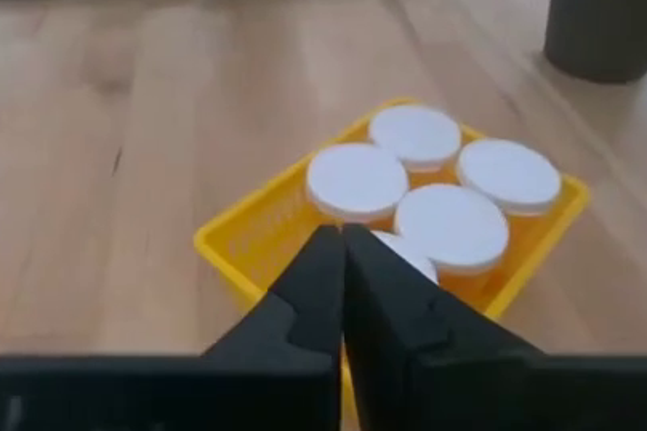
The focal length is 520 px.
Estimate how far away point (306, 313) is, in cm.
6.8
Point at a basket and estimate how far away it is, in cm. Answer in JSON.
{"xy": [252, 239], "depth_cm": 24.6}
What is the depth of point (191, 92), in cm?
41.0
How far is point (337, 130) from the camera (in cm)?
37.3
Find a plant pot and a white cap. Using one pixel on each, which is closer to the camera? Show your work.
Plant pot: pixel (625, 2), depth ≈ 36.3 cm
White cap: pixel (502, 167), depth ≈ 24.1 cm
Compare the depths: 24.1 < 36.3
Closer to the camera: white cap
